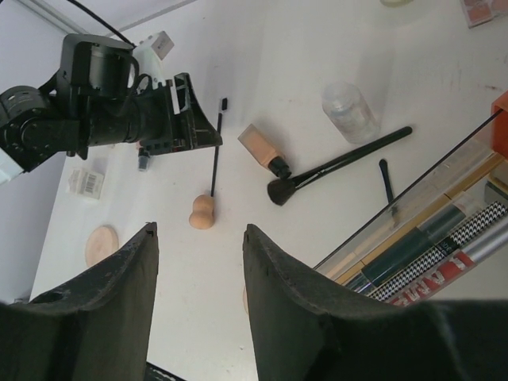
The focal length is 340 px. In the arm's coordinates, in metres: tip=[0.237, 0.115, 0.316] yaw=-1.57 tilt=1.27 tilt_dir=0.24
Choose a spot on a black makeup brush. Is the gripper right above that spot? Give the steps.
Black makeup brush: pixel (282, 188)
Where the gripper would land: (371, 269)
Gap right in the image ≈ -0.096 m
Gap up in the image ≈ 0.112 m
Image right, in the arm's axes = (cos(yaw), sin(yaw)) = (cos(-1.57), sin(-1.57)) = (0.001, -1.000)
Image up, in the arm's axes = (-sin(yaw), cos(yaw)) = (1.000, 0.001)
Move = gap right × image right + gap up × image up = -0.096 × (0.001, -1.000) + 0.112 × (1.000, 0.001) = (0.112, 0.096) m
New position = tip + move = (0.237, 0.115) + (0.112, 0.096) = (0.349, 0.211) m
Distance to move = √(0.112² + 0.096²) = 0.148 m
Lined up (within 0.02 m)? 0.148 ≥ 0.02, so no
